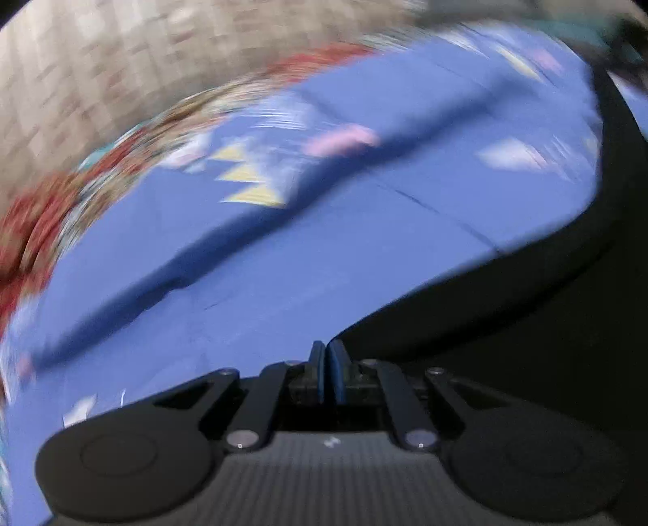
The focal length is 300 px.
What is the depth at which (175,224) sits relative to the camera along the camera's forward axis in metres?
0.322

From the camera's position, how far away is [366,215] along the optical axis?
303 mm

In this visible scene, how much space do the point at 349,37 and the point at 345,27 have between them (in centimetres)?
4.9

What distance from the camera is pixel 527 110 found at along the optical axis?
36.6cm

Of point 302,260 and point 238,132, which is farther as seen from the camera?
point 238,132

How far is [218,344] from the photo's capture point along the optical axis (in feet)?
0.785

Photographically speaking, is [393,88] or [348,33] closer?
[393,88]

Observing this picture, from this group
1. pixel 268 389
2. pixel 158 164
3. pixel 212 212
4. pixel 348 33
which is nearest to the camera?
pixel 268 389

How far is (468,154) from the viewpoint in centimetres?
32.6

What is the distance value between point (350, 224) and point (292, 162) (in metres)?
0.108

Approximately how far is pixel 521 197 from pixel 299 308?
0.778 ft

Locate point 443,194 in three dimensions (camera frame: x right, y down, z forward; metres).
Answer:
(0.117, -0.085, 0.290)

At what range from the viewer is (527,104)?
378 mm

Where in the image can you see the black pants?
(526, 316)

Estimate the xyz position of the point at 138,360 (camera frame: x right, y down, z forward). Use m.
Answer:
(-0.198, 0.087, 0.257)

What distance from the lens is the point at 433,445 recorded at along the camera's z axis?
5.5 centimetres

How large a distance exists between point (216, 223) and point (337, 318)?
18.1 cm

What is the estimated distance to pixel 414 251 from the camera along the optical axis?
0.247m

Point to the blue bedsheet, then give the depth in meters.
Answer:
(283,263), 0.290 meters
